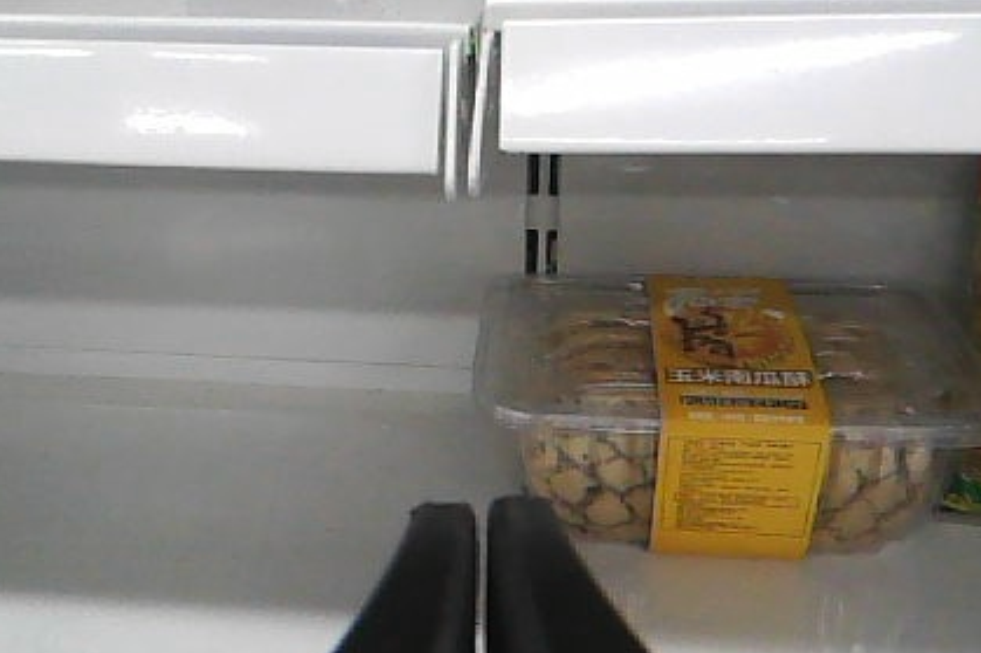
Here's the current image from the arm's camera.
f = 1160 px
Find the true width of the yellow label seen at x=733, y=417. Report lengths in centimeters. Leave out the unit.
7.4
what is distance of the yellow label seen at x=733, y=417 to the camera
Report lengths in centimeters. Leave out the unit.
51.6
